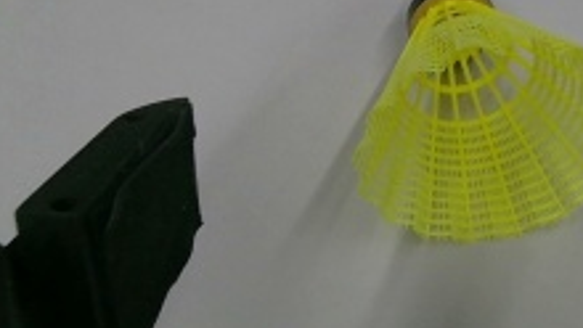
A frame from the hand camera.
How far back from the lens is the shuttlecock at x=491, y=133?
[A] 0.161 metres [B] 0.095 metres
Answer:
[A]
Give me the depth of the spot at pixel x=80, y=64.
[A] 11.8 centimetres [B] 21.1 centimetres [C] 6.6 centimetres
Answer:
[B]
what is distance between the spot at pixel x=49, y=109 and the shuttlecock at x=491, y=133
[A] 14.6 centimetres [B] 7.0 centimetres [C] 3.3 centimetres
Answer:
[A]
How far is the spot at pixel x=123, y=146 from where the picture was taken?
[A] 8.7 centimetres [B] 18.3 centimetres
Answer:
[A]
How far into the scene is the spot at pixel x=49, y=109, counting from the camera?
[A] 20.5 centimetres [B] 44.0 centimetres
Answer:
[A]
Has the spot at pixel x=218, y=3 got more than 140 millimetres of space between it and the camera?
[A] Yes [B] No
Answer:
[A]
